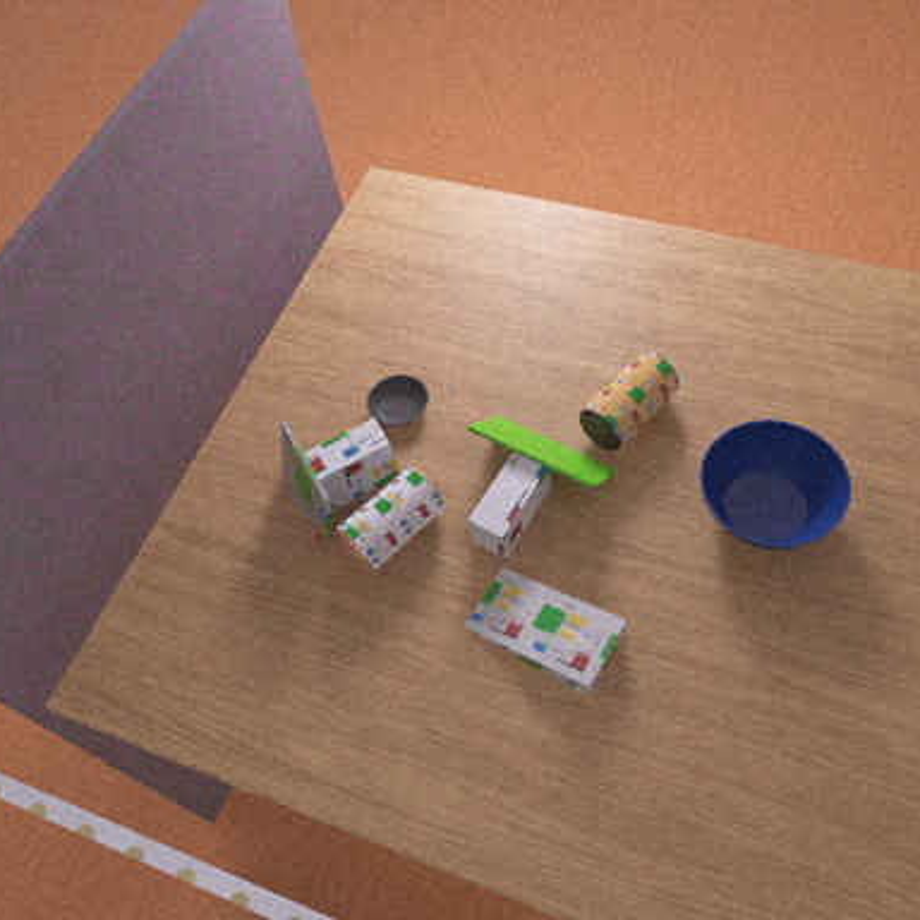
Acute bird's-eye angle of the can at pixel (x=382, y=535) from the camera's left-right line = 44 degrees
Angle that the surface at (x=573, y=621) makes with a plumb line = 78 degrees
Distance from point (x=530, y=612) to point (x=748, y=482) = 31 centimetres
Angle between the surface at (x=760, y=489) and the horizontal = 0 degrees
